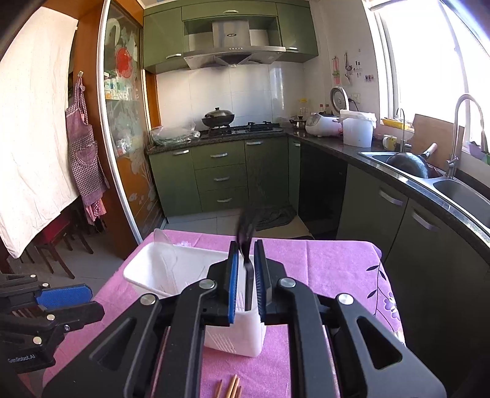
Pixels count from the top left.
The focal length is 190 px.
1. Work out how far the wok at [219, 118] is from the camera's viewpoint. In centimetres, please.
160.5 cm
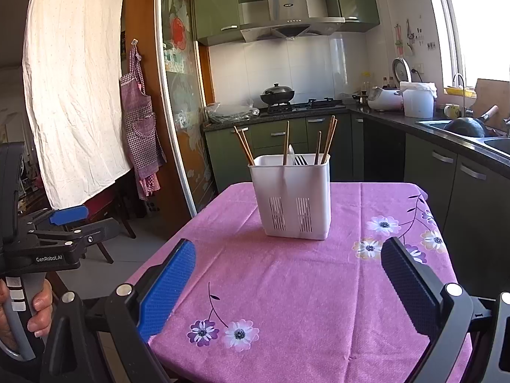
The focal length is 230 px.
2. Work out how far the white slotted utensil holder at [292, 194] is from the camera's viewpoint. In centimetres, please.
40.7 cm
